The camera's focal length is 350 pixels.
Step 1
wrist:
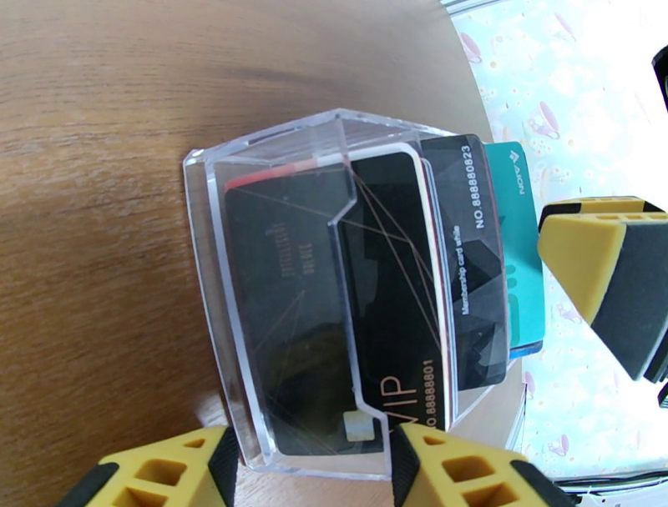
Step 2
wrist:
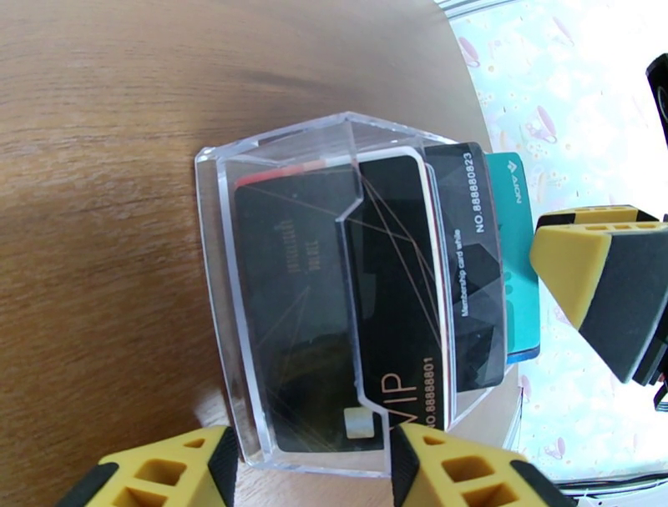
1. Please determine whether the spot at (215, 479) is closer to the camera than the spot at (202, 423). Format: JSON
{"estimate": true}
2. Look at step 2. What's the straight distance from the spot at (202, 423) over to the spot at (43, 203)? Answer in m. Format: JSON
{"estimate_m": 0.076}
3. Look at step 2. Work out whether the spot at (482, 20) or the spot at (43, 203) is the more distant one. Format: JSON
{"estimate": "spot at (482, 20)"}
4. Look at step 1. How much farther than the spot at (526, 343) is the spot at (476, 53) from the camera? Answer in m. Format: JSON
{"estimate_m": 0.356}
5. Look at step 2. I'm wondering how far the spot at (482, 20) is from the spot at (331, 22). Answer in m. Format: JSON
{"estimate_m": 0.489}
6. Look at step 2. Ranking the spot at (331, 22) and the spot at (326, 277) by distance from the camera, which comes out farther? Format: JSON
{"estimate": "spot at (331, 22)"}
